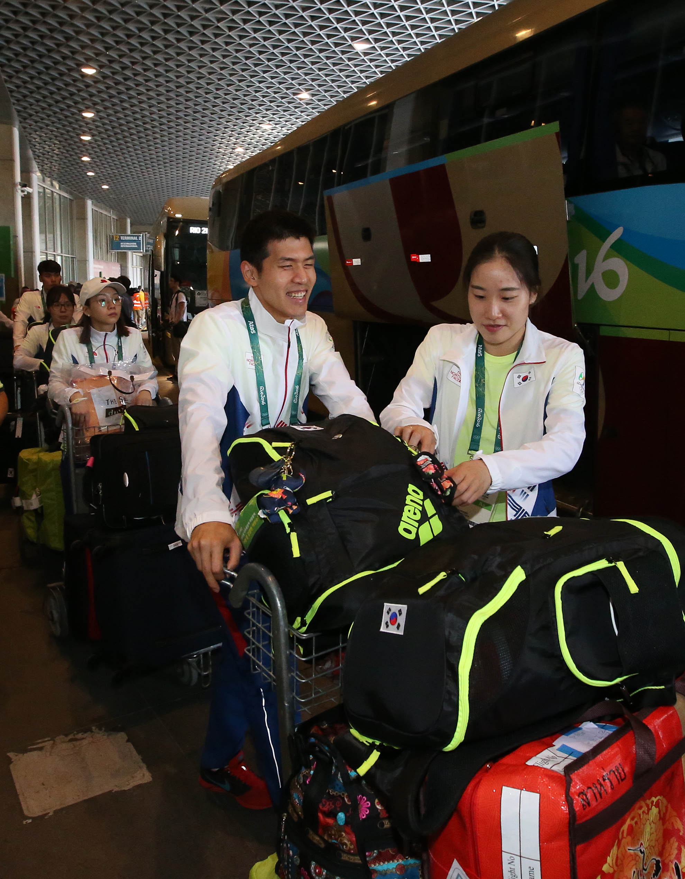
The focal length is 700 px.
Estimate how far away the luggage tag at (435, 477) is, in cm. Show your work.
Opposite edges: (417, 454), (454, 496)
Actual size ≈ 13.6 cm
Size in pixels = √((454 - 417)² + (496 - 454)²) = 56 px
Distance from the camera = focal length × actual size / size in pixels = 700 × 13.6 / 56 = 170.0 cm
